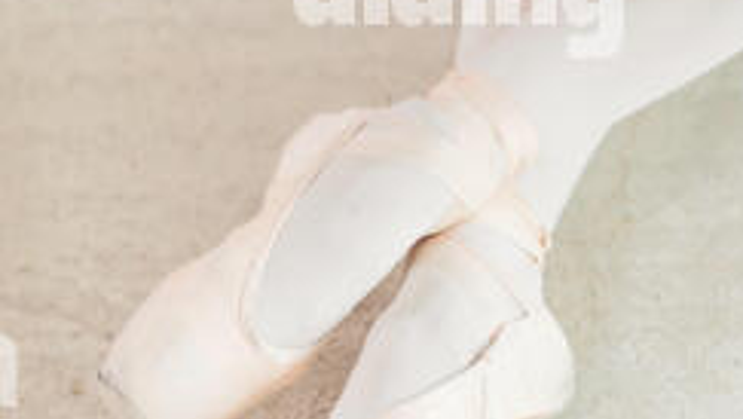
The real-world distance between the pointe shoe @ column 218, row 289 and the point at column 603, row 393 is approximately 0.22 m.
The point at column 87, row 267 and the point at column 32, row 405 sit about 0.09 m from each other.
The distance from the camera to the pointe shoe @ column 218, row 289 is 1.30 m.
